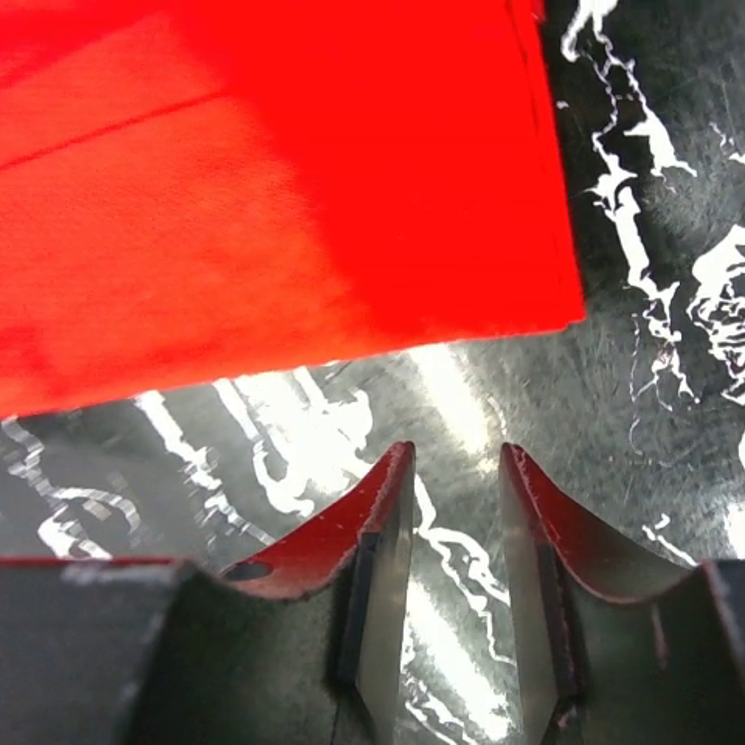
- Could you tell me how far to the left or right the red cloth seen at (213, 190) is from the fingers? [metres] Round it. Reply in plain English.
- About 0.08 m to the left.
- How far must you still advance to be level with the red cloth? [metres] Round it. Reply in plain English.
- Around 0.09 m forward.
